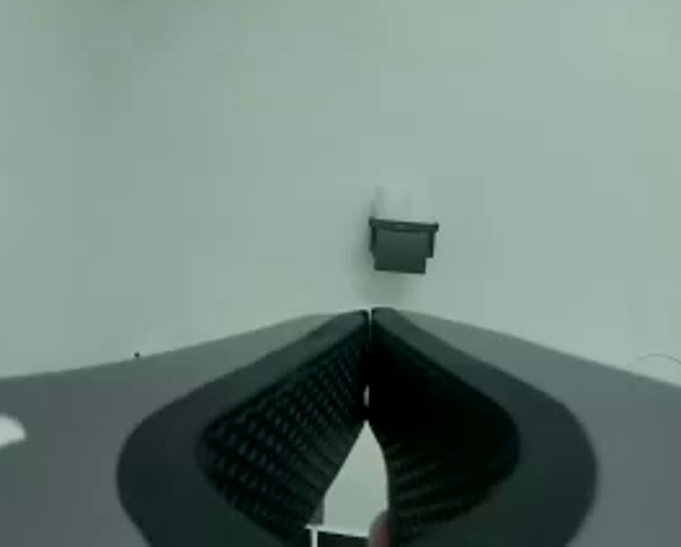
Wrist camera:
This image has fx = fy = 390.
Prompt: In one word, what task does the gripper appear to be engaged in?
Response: Reaching

Prompt: Where along the depth axis is the point at [530, 52], counting from the camera? A rough figure will do.
Response: 105 cm

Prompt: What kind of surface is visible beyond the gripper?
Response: The surface is plain, smooth and pale, with a slight greenish tint.

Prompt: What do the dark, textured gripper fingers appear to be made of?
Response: Rubber or flexible plastic

Prompt: Can you measure the point at [473, 99] to the spot located at [401, 238]? A rough figure will do.
Response: 51 cm

Prompt: Report the depth difference of the point at [130, 101] with respect to the spot located at [401, 238]. A rough figure will do.
Response: 18 cm

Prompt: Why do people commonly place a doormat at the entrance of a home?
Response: A doormat allows people to wipe dirt and moisture from their shoes before entering.

Prompt: Compute the depth of the point at [638, 150] in camera coordinates. A rough figure will do.
Response: 105 cm

